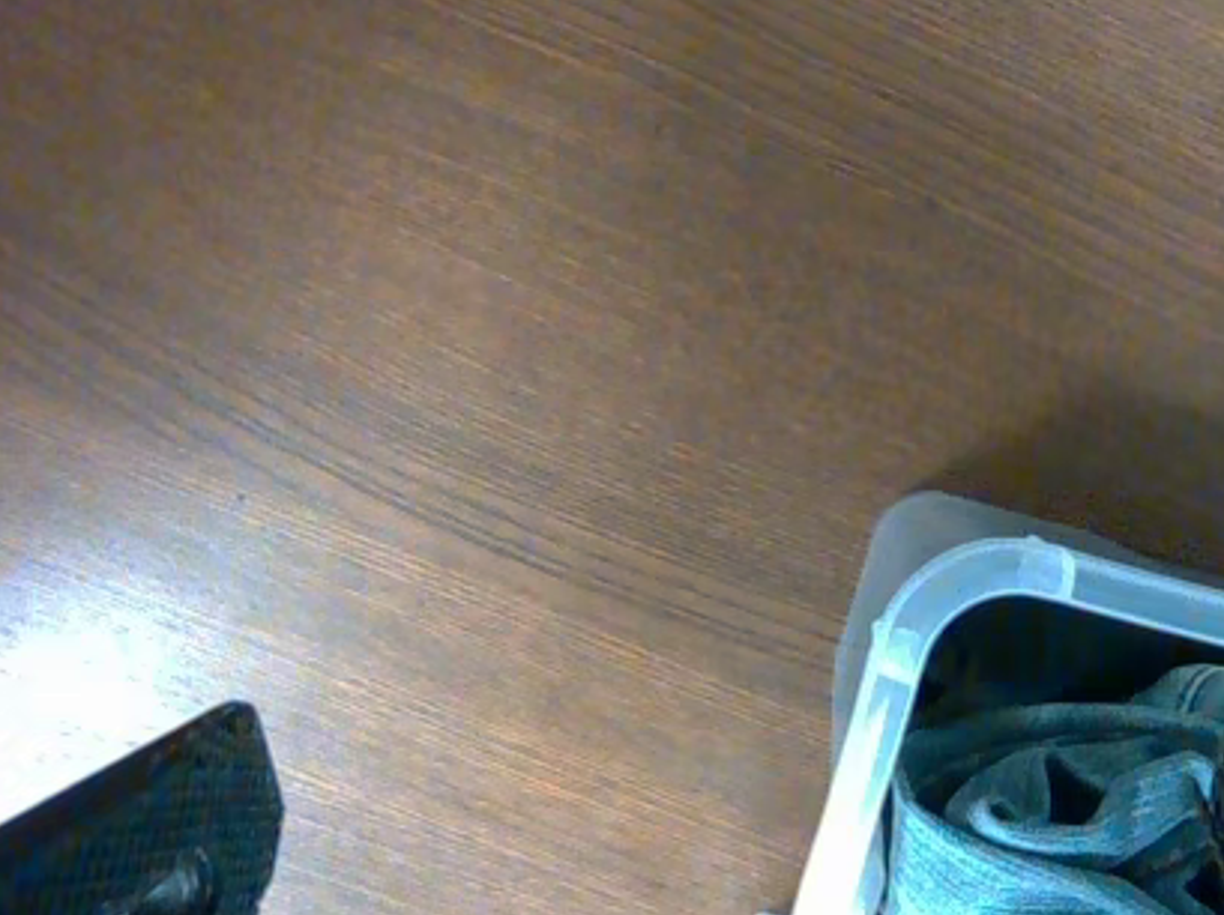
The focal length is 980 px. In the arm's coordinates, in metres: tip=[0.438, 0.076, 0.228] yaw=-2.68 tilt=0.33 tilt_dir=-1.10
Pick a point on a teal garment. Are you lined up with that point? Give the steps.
Teal garment: at (1045, 793)
Going straight down, the gripper lands at: (753, 420)
Gap right in the picture ≈ 0.068 m
Gap up in the picture ≈ -0.070 m
Picture right, in the arm's axes = (cos(yaw), sin(yaw)) = (cos(-2.68), sin(-2.68)) = (-0.895, -0.445)
Picture up, in the arm's axes = (-sin(yaw), cos(yaw)) = (0.445, -0.895)
Move = gap right * picture right + gap up * picture up = 0.068 * (-0.895, -0.445) + (-0.070) * (0.445, -0.895) = (-0.092, 0.032) m
Goal = tip + move = (0.438, 0.076) + (-0.092, 0.032) = (0.346, 0.108) m
Distance to move = sqrt((-0.092)^2 + 0.032^2) = 0.097 m
Lined up (within 0.02 m)? 0.097 >= 0.02, so no
